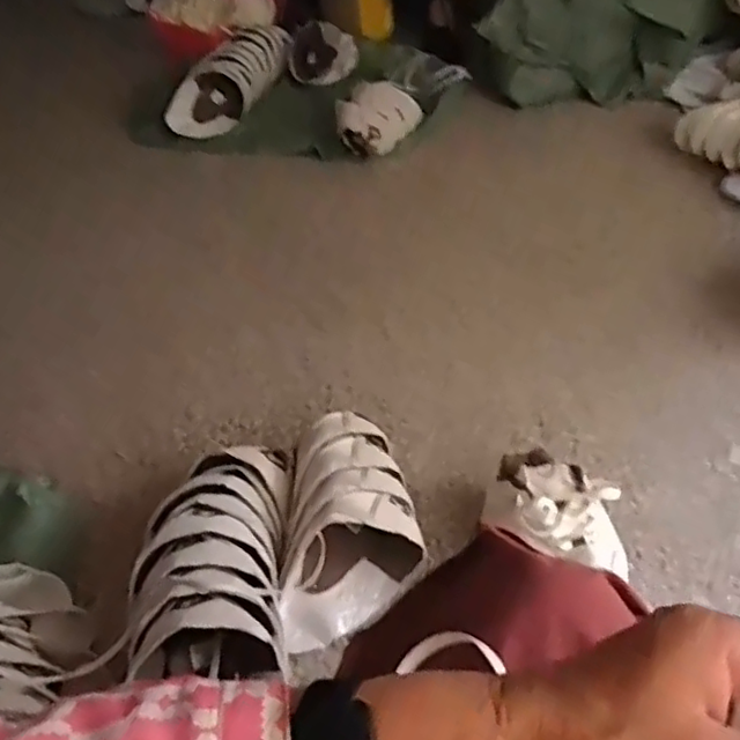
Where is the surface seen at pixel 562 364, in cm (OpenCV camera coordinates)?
(30.4, -0.8, 111.6)

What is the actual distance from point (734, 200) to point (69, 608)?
1.348 meters

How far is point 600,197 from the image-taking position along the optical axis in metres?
1.458

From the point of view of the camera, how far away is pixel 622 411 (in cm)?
103.8

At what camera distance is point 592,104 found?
1.654 m

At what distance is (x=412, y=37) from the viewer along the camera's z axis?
1.884m

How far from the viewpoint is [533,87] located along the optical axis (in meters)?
1.603

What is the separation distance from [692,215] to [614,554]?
85.2 centimetres

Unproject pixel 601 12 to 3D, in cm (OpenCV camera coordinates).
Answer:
(51.7, -79.8, 157.7)

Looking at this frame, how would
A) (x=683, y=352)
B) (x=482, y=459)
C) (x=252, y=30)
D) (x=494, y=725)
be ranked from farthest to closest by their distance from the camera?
(x=252, y=30) > (x=683, y=352) > (x=482, y=459) > (x=494, y=725)

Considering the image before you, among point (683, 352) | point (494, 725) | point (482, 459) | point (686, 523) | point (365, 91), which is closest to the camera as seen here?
point (494, 725)

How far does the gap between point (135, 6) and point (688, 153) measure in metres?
1.602

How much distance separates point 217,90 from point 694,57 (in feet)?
3.668

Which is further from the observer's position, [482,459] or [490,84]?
[490,84]

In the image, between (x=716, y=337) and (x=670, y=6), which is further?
(x=670, y=6)

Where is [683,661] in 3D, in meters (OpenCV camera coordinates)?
(0.106, 0.098, 0.239)

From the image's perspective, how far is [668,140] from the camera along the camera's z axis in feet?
5.016

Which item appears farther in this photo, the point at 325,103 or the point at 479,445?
the point at 325,103

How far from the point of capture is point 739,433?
3.266 ft

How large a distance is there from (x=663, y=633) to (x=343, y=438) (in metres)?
0.634

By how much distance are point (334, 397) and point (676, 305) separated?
1.987ft

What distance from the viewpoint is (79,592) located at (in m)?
0.874

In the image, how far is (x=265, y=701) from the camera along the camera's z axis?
0.884 feet
